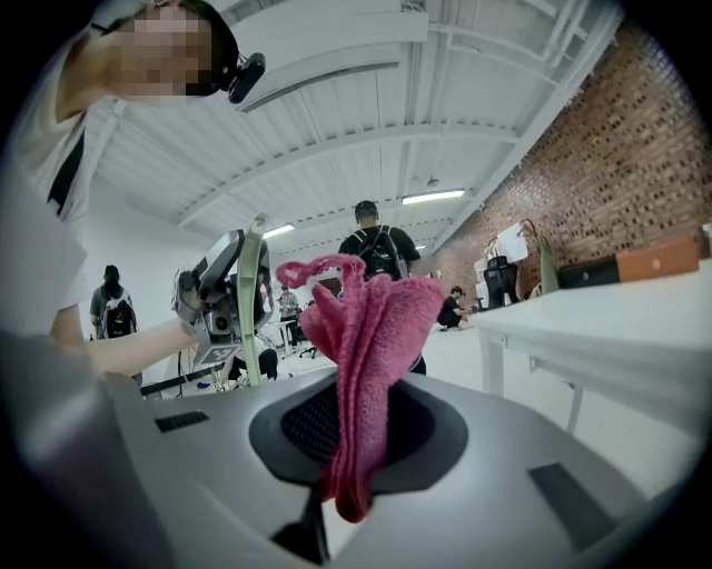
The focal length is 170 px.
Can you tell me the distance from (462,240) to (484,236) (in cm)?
100.9

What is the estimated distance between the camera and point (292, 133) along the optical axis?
1514 millimetres

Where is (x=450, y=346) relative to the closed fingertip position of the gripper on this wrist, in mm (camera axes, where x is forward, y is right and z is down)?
(2190, 1381, 904)

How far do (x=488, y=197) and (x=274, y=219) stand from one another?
442.3cm

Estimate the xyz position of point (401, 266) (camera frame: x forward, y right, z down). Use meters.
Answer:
(1.036, 0.259, -0.112)

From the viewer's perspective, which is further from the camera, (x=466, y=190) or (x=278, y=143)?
(x=466, y=190)

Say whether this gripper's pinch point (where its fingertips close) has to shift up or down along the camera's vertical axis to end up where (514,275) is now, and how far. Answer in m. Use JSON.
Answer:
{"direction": "up", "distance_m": 0.169}

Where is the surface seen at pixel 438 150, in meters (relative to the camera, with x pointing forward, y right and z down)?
(2.014, 1.202, -2.040)

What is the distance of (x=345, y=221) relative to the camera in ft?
13.04

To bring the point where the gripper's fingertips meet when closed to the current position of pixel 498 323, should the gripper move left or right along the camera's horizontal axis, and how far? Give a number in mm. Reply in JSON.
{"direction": "right", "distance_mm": 318}

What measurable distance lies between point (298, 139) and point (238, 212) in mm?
1929

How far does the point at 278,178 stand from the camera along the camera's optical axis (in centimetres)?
216.8

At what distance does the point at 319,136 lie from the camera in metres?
1.64

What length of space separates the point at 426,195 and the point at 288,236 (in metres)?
3.38

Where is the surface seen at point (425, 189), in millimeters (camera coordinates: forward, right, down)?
(3050, 1345, -1947)

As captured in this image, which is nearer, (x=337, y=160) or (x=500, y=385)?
(x=500, y=385)

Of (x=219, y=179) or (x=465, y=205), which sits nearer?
(x=219, y=179)

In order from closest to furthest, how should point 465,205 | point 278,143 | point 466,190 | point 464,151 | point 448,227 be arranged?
point 278,143, point 464,151, point 466,190, point 465,205, point 448,227

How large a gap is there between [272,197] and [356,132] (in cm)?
177.3

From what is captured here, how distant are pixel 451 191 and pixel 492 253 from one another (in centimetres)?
128.7

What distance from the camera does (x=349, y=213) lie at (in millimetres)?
3457

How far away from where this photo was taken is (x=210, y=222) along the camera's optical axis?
261.0 cm

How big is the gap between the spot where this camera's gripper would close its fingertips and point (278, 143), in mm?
2551

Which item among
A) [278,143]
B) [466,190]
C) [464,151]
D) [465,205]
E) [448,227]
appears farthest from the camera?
[448,227]

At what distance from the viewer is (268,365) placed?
167.2cm

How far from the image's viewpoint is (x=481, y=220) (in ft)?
9.97

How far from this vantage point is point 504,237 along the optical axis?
2028 mm
